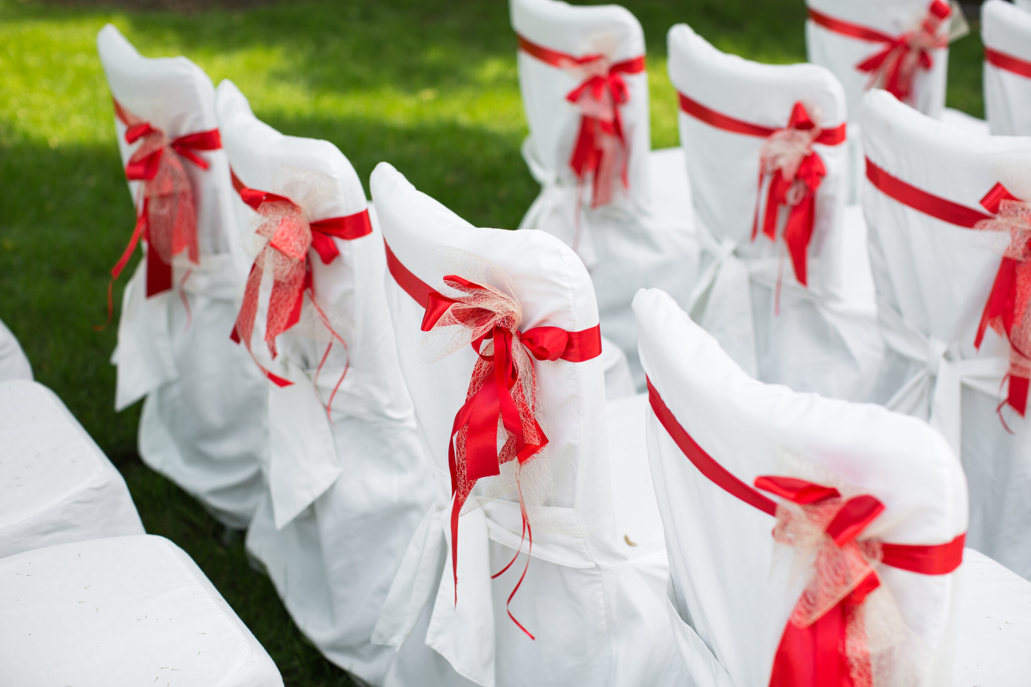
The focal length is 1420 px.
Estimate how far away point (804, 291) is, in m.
2.503
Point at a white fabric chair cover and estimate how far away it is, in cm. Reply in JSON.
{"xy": [179, 334], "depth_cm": 255.6}
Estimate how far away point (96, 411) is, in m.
2.879
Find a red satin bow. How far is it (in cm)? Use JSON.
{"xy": [161, 199], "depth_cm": 238.4}
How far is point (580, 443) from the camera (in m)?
1.772
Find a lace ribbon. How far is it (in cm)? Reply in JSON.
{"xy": [290, 269], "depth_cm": 203.3}
